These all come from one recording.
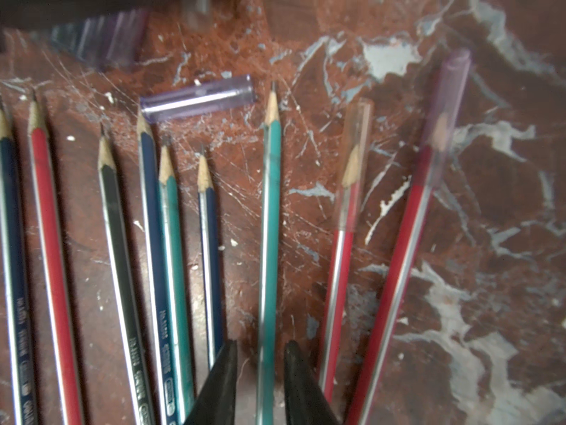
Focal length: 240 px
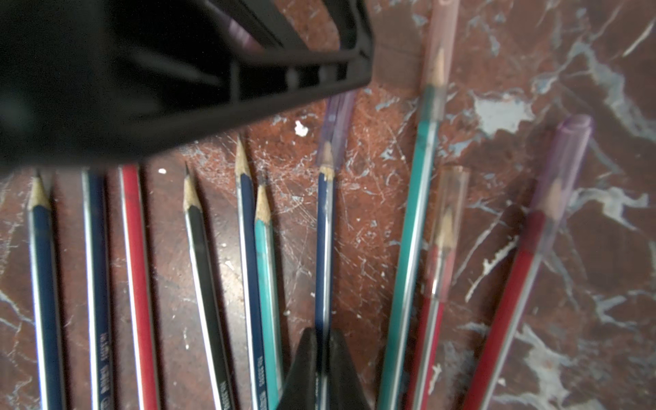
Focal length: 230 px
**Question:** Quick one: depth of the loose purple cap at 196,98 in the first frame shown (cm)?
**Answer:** Around 9.3 centimeters

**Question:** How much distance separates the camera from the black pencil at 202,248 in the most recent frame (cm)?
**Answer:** Around 9.8 centimeters

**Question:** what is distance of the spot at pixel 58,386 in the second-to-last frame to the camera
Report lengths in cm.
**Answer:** Around 10.5 centimeters

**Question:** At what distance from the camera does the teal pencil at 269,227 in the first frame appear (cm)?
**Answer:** Around 9.8 centimeters

